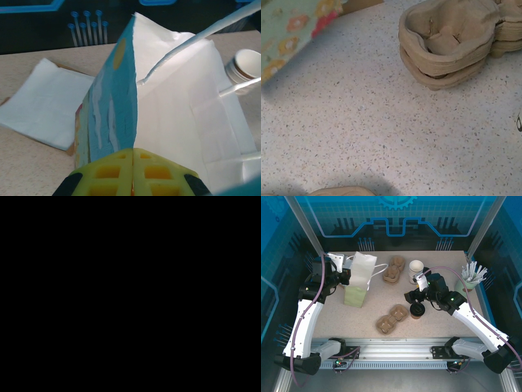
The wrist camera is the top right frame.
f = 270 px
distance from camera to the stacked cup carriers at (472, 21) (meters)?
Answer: 0.346 m.
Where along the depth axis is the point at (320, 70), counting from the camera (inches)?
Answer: 17.5 in.
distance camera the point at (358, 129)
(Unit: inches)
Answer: 15.0 in.
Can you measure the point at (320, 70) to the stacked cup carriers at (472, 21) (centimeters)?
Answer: 24.8 cm.
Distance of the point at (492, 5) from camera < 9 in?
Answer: No.
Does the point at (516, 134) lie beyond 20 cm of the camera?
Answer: Yes.
